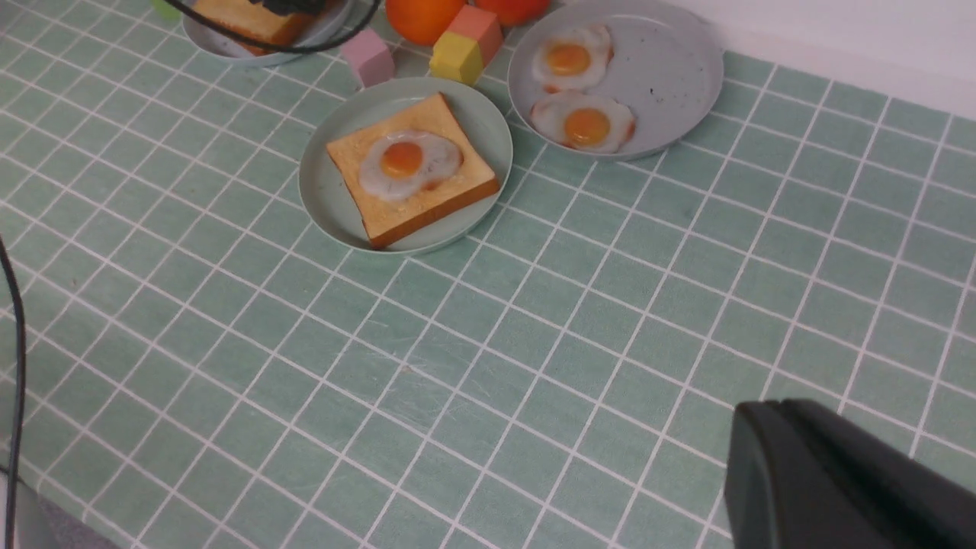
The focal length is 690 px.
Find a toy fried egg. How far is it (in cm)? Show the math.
Position in the image: (412, 158)
Opposite edges: (359, 183), (453, 142)
Span in pixels = sqrt((453 - 359)^2 + (183 - 142)^2) = 103 px
True span ≈ 8.7 cm
Depth = focal length * true span / span in pixels = 690 * 8.7 / 103 = 58.3 cm
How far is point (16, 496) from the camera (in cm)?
52.3
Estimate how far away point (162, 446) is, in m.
0.524
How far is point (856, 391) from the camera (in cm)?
47.3
